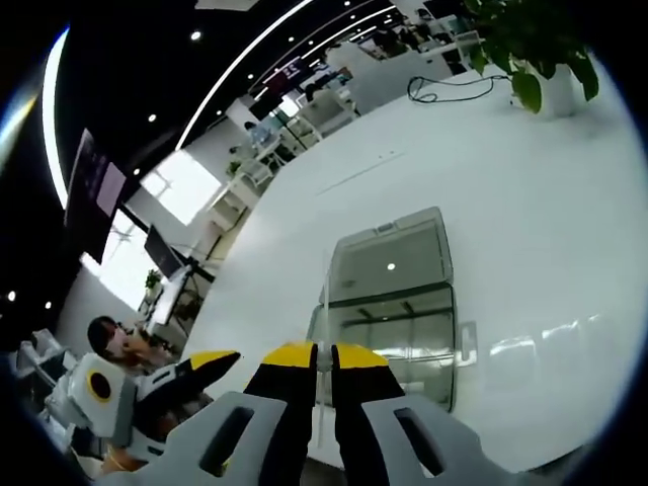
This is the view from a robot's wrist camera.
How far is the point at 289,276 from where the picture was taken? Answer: 0.423 meters
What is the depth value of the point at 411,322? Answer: 0.209 meters
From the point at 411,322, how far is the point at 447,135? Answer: 0.412 meters
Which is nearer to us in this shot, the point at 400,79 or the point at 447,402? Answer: The point at 447,402
